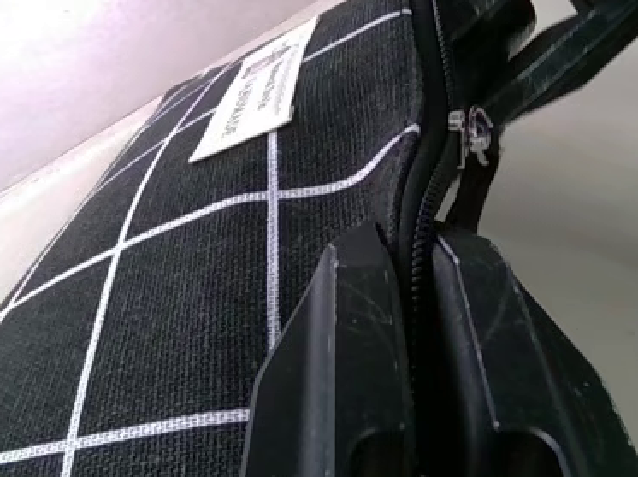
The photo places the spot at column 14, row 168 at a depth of 235 mm.
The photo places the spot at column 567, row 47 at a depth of 154 mm.
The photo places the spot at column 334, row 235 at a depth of 114 mm.
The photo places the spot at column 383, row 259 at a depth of 83 mm.
